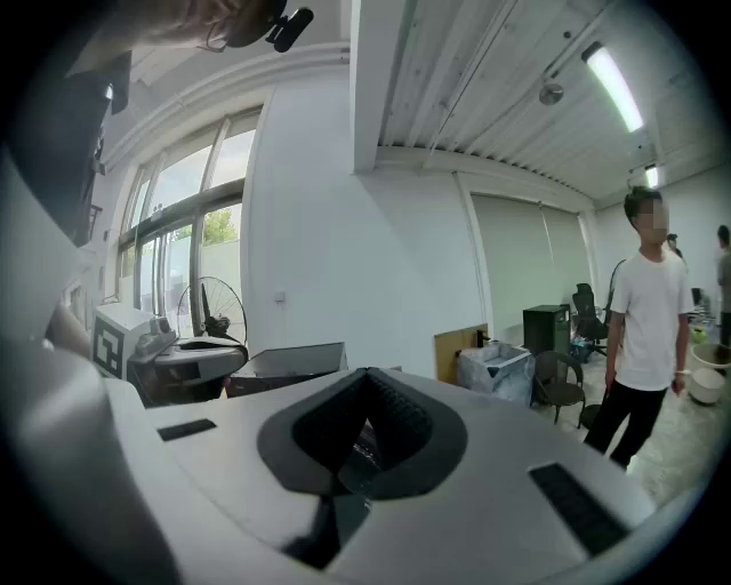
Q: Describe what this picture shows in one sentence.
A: A wide-angle view over a grey and black gripper shows a white-walled room with tall windows on the left, chairs and boxes in the background, and a person in a white T-shirt and dark trousers standing on the right.
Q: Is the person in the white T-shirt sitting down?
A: No, they are standing.
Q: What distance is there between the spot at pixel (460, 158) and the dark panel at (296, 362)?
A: About 2.6 metres.
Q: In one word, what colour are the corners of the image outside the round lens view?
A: Black
